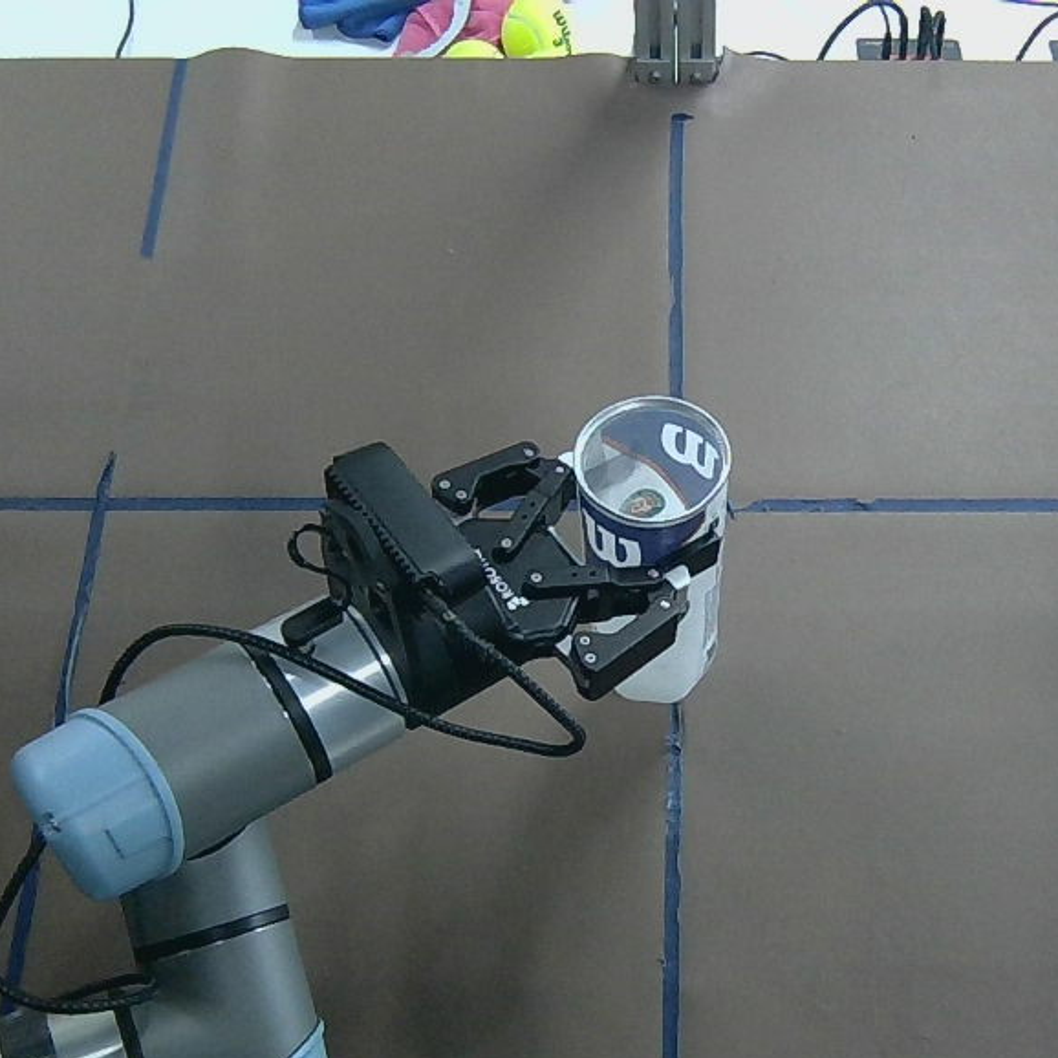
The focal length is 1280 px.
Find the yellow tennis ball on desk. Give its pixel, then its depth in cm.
(528, 28), 111.4 cm
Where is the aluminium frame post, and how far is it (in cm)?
(676, 41), 99.2 cm
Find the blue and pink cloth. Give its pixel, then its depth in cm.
(416, 24), 117.1 cm
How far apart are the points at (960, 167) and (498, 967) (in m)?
0.698
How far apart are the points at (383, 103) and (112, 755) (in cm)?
69.7
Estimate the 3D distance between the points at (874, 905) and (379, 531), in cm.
41.8
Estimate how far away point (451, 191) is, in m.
0.988
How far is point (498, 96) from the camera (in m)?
1.024
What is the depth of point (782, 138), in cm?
101.7
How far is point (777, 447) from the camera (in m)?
0.913
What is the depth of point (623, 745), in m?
0.834
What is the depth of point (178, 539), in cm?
88.6
